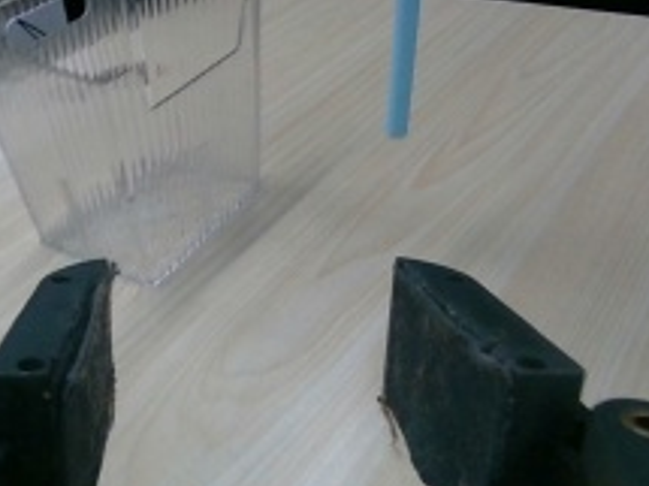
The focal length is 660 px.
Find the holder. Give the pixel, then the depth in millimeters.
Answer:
(125,107), 238 millimeters

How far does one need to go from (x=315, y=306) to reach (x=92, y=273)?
0.664 feet

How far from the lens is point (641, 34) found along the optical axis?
0.507m

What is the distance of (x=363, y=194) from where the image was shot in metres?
0.357

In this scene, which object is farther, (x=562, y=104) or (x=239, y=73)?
(x=562, y=104)

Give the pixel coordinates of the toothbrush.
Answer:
(402,22)

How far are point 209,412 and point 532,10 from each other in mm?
439

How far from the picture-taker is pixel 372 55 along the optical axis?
0.495 meters

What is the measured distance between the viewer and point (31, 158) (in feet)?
0.904

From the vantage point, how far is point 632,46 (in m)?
0.493

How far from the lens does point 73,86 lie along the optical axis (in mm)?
230

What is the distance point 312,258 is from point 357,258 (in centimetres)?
2.1

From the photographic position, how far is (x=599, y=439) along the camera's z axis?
71 mm

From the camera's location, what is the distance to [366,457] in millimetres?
232

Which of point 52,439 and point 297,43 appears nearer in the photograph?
point 52,439

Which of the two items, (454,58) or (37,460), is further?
(454,58)

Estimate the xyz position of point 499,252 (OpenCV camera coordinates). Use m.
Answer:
(0.078, 0.004, 0.320)

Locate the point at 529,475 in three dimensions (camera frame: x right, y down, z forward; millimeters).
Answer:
(23, 26, 79)
